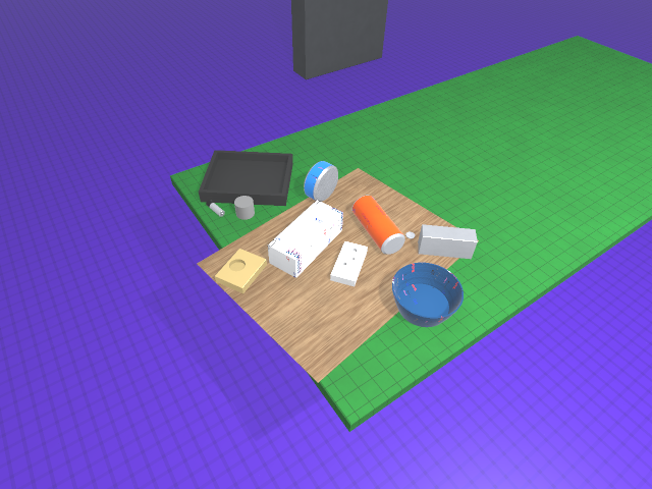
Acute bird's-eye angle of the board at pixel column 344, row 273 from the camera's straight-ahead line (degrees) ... 17 deg
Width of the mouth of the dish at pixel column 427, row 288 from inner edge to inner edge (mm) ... 117 mm
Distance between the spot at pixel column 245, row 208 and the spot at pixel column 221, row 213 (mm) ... 58 mm
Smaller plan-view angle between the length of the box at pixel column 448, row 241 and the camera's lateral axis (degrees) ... 7 deg
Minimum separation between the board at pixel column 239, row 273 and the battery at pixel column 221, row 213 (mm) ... 120 mm
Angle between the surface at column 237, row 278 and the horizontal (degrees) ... 1 deg
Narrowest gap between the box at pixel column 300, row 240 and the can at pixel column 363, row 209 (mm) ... 35 mm
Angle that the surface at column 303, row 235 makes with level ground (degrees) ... 0 deg
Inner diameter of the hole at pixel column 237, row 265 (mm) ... 30 mm
